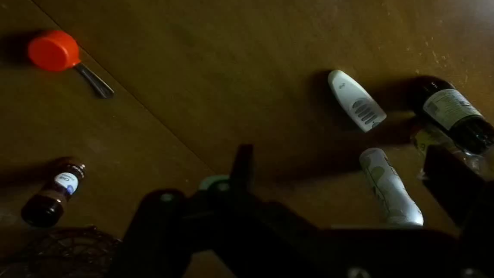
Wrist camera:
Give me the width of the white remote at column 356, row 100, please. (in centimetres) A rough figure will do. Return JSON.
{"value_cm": 5}
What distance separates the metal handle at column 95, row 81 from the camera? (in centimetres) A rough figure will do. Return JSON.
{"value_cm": 49}
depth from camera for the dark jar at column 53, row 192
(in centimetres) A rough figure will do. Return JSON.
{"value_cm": 48}
